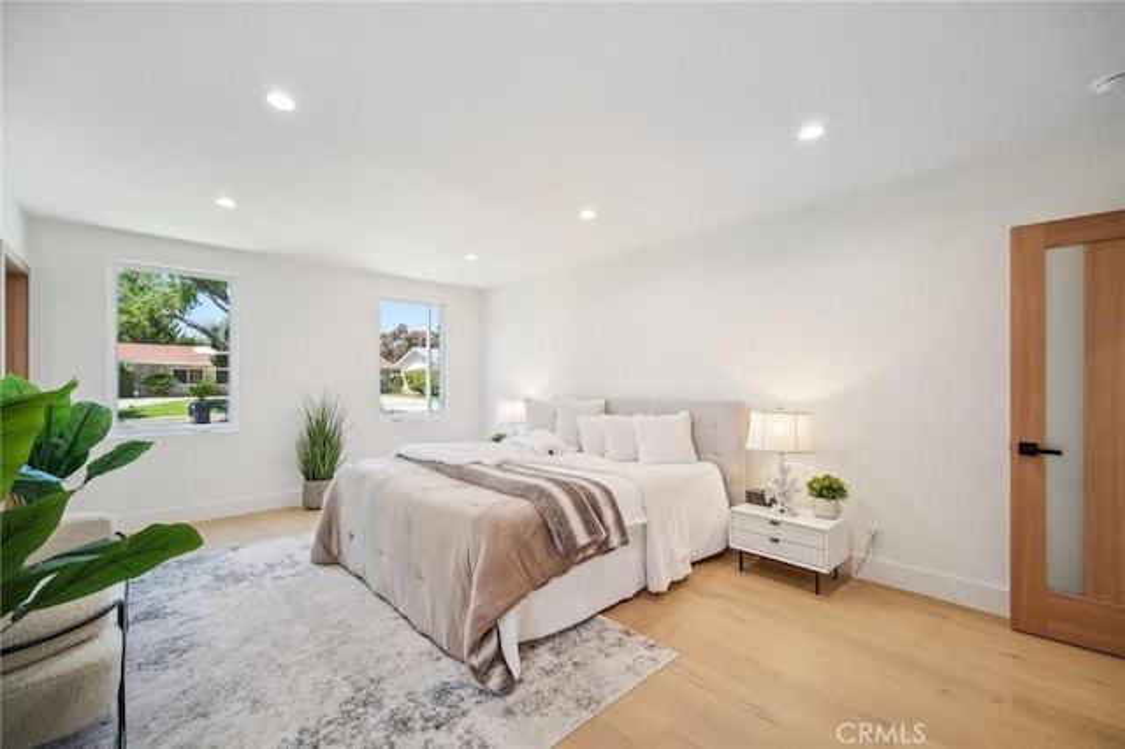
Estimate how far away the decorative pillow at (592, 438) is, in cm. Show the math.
Edges: (589, 414), (593, 455)
Actual size ~ 35.7 cm
Apparent size = sqrt((593 - 589)**2 + (455 - 414)**2) = 41 px
Focal length ~ 470 px
Depth = focal length * actual size / apparent size = 470 * 35.7 / 41 = 409.2 cm
